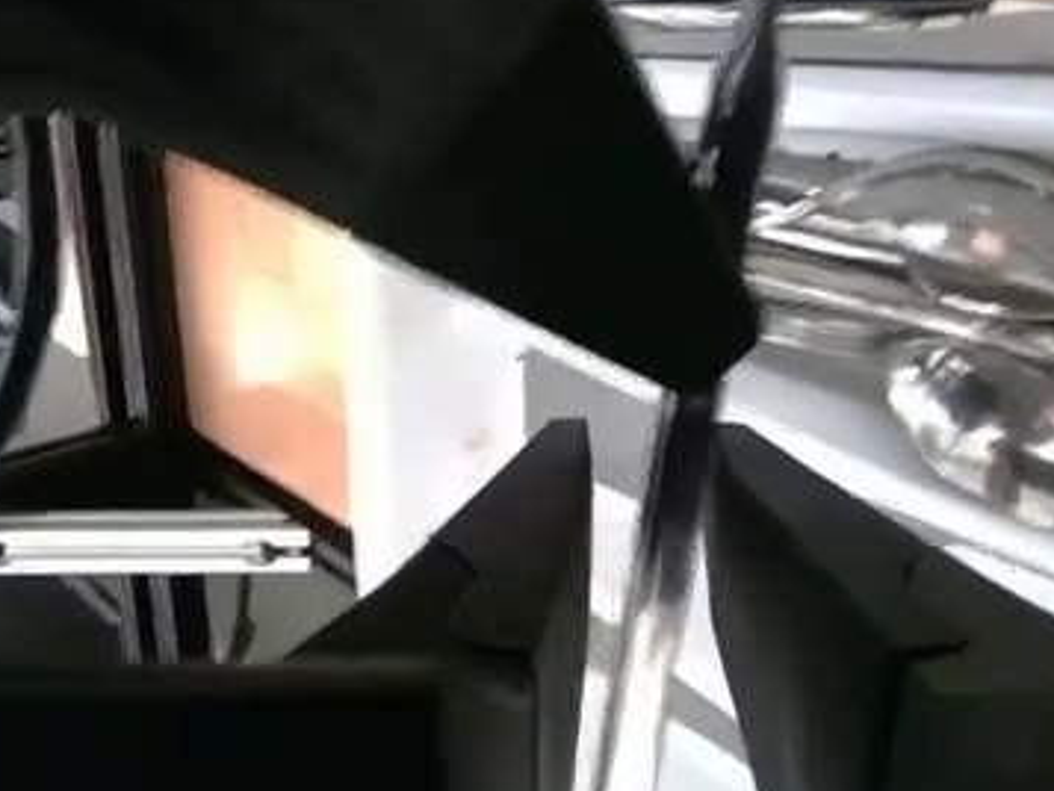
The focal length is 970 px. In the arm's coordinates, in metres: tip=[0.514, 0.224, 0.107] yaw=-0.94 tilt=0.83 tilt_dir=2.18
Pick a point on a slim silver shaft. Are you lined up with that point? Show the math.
Slim silver shaft: at (680, 479)
Where the gripper would land if it went straight down: (947, 317)
Error right in the picture ~ 0.008 m (as if seen from straight overhead; perspective puts the point's pixel left of the landing spot)
Error up in the picture ~ 0.003 m
Picture right, in the arm's axes = (cos(yaw), sin(yaw)) = (cos(-0.94), sin(-0.94)) = (0.590, -0.808)
Picture up, in the arm's axes = (-sin(yaw), cos(yaw)) = (0.808, 0.590)
Move = error right * picture right + error up * picture up = 0.008 * (0.590, -0.808) + 0.003 * (0.808, 0.590) = (0.007, -0.005) m
New position = tip + move = (0.514, 0.224) + (0.007, -0.005) = (0.521, 0.219) m
Distance to move = sqrt(0.007**2 + (-0.005)**2) = 0.009 m
Lined up (within 0.02 m)? 0.009 < 0.02, so yes
